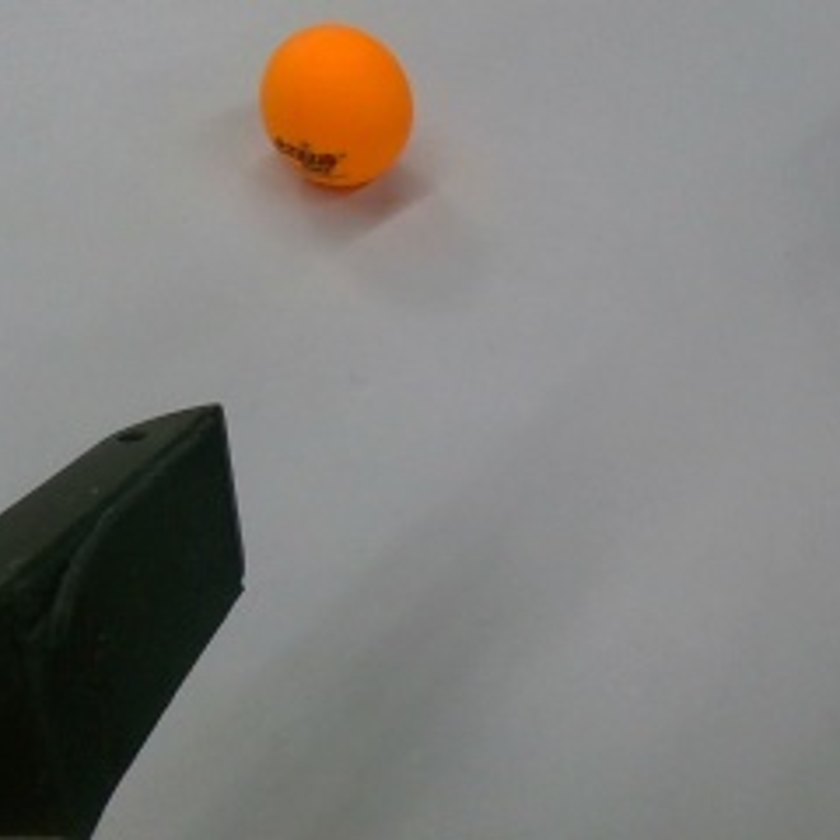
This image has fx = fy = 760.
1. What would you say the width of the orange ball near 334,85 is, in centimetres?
Somewhere near 3.9 cm.
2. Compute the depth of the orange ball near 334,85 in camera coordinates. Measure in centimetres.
Maybe 18.8 cm.
